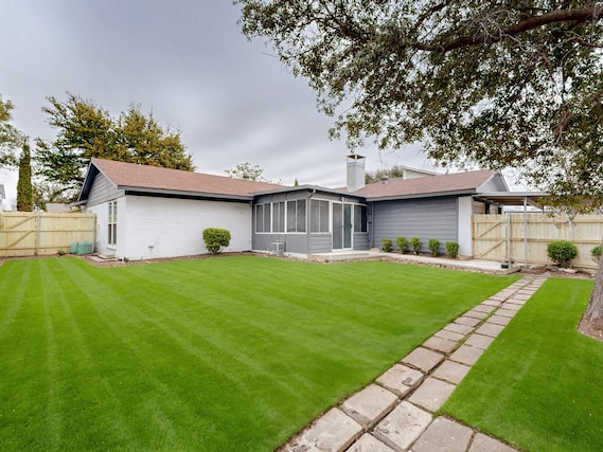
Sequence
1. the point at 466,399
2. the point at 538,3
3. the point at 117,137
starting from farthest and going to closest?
the point at 117,137 > the point at 538,3 > the point at 466,399

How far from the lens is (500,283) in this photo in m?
6.93

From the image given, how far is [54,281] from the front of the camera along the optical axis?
22.2ft

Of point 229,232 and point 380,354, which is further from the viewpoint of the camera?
point 229,232

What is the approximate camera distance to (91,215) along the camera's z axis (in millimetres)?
12980

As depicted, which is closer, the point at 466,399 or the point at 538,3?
the point at 466,399

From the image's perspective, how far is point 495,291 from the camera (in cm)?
605

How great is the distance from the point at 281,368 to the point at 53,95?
25.6m

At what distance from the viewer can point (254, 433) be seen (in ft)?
6.16

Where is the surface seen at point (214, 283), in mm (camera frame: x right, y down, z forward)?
(-1956, 1293, 6539)

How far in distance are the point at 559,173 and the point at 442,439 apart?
5531 mm

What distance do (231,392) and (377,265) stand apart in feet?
26.0

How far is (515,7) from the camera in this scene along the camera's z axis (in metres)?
3.88

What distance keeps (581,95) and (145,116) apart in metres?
26.0

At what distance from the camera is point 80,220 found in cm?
1276

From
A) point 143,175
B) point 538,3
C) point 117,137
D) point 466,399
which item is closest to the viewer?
point 466,399

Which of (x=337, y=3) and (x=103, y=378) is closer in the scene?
(x=103, y=378)

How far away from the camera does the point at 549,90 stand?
4.95 m

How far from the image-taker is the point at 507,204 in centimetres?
1214

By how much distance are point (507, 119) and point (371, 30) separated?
286 centimetres

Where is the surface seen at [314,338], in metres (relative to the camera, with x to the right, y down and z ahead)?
(0.15, 1.35, 3.46)

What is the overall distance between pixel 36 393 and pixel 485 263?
1128 centimetres

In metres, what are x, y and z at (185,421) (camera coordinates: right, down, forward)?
(-0.79, 1.35, 2.00)
